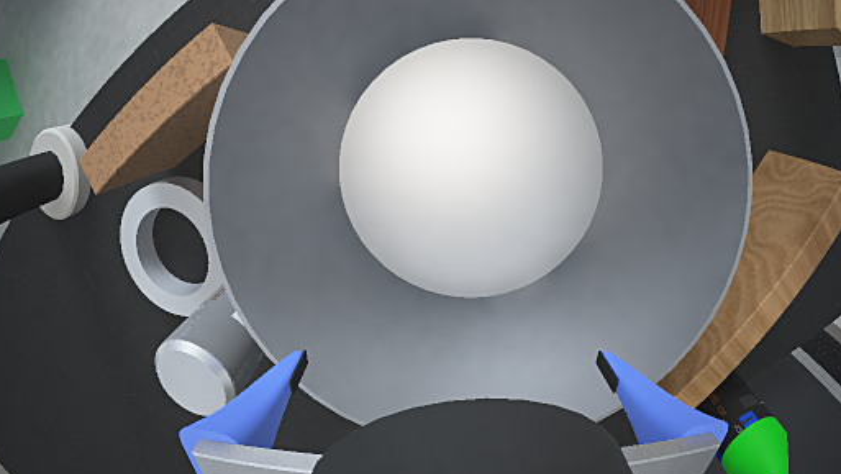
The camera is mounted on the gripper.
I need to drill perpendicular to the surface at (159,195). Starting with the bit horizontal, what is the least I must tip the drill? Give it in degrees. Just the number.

90

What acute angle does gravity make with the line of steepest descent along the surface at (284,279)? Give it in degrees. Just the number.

12

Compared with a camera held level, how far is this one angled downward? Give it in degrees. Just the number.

71

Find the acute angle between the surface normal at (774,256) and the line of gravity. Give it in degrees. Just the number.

90

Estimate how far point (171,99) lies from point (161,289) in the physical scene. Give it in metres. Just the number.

0.19

